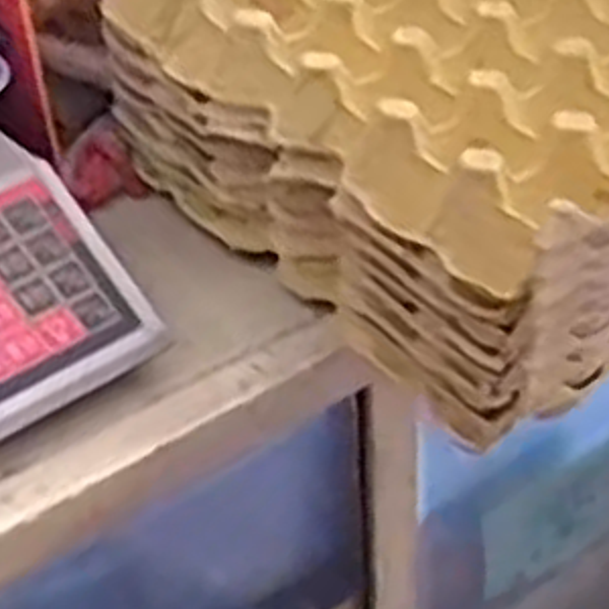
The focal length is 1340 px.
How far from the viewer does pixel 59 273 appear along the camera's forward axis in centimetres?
56.4

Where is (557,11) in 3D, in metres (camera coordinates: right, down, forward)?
(0.114, -0.131, 0.610)

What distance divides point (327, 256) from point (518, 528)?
0.275 meters

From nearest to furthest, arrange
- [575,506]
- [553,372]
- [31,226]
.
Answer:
[553,372] → [31,226] → [575,506]

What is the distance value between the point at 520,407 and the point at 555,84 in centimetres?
14.8

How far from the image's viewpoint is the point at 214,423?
563 mm

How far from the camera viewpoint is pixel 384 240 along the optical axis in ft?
1.714

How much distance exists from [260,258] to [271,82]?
9.1 centimetres

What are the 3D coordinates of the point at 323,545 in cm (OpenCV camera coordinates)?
(1.0, 12.2, 67.4)

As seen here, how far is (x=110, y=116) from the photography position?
2.227 feet

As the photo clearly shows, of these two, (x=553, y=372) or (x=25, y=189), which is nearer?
(x=553, y=372)

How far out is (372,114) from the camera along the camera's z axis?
0.531 m

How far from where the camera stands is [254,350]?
0.590m

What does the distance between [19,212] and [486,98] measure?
0.648 feet

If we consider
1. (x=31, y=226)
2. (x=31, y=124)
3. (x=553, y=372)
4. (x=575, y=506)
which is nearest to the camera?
(x=553, y=372)

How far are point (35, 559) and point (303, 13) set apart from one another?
26.8 cm

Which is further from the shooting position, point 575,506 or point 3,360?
point 575,506

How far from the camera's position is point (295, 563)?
0.671m

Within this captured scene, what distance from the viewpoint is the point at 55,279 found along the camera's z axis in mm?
562

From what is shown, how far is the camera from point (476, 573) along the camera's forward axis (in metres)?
0.770

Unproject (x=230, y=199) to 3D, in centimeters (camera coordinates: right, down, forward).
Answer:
(-3.4, -4.7, 62.4)

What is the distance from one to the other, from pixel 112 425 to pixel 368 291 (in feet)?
0.397

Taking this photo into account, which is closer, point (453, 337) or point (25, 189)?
point (453, 337)
